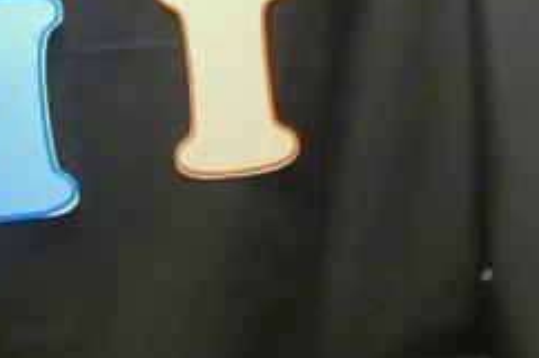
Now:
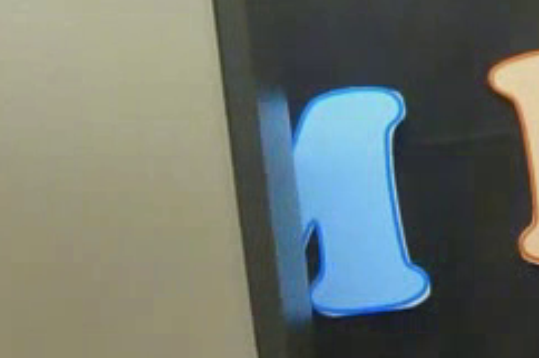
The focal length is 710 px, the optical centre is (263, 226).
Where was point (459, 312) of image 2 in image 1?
[108, 223]
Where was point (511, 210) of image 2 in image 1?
[168, 121]
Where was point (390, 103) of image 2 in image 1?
[48, 9]
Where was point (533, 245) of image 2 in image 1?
[189, 158]
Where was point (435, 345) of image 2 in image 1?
[81, 256]
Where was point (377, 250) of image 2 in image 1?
[25, 156]
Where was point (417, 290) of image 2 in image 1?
[65, 198]
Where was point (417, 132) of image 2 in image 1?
[74, 39]
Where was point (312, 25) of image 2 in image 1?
out of view
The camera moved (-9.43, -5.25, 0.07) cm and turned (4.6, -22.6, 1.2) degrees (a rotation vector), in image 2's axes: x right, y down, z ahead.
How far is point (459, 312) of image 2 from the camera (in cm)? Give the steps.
Same point in image 1: (108, 223)
Lens distortion: too large to triangulate
Depth by eye ≈ 87.8 cm
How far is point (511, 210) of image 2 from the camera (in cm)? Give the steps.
Same point in image 1: (168, 121)
Lens distortion: too large to triangulate
Depth by eye ≈ 87.4 cm
